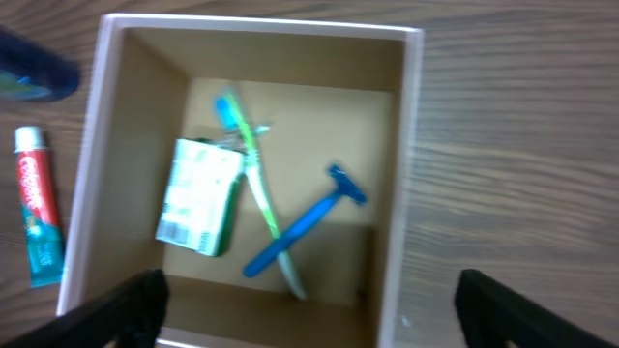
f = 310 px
Operator: In the image from the wrist camera, what shift lines the gripper up on the white box @ [325, 75]?
Options: right 14 millimeters, then up 37 millimeters | right 14 millimeters, then down 37 millimeters
Robot: right 14 millimeters, then up 37 millimeters
Operator: Give the along-axis distance from the fingertip plane to the white box @ [325, 75].
Options: 90 millimeters | 189 millimeters | 396 millimeters
Robot: 189 millimeters
